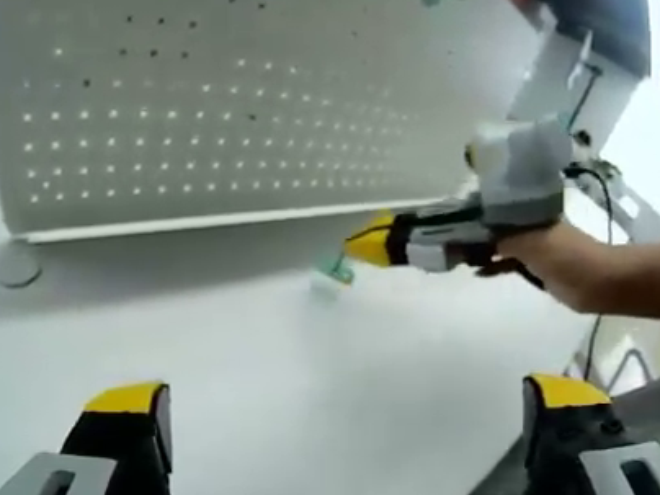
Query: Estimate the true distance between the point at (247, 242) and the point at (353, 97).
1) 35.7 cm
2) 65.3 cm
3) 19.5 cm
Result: 3
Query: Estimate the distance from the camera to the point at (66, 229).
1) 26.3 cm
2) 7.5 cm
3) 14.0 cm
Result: 1
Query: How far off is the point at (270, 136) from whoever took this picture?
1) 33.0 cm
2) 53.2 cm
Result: 1
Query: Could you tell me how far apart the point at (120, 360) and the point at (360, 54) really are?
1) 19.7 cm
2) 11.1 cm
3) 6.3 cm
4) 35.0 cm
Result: 4
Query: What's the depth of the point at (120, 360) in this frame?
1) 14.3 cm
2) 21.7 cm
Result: 2
